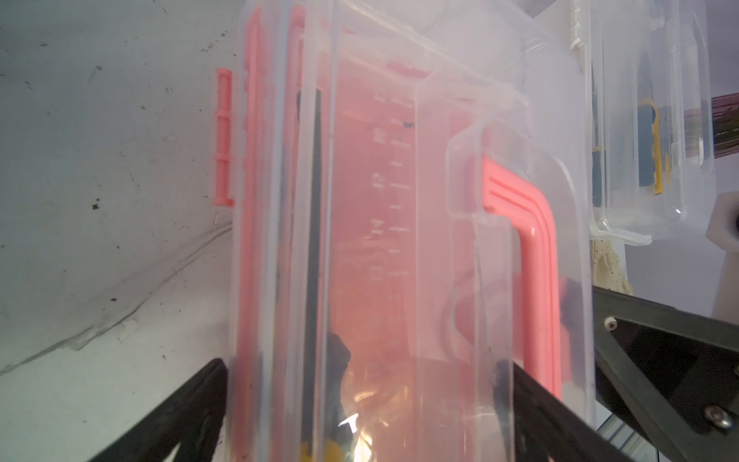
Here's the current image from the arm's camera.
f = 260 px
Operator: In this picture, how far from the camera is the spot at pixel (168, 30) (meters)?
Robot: 0.145 meters
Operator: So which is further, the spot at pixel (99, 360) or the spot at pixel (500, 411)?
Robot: The spot at pixel (99, 360)
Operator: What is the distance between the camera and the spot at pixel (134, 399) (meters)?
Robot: 0.132 meters
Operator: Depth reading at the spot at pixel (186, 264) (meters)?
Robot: 0.145 meters
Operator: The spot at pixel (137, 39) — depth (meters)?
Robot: 0.139 meters
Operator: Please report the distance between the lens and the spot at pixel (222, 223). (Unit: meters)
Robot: 0.155 meters
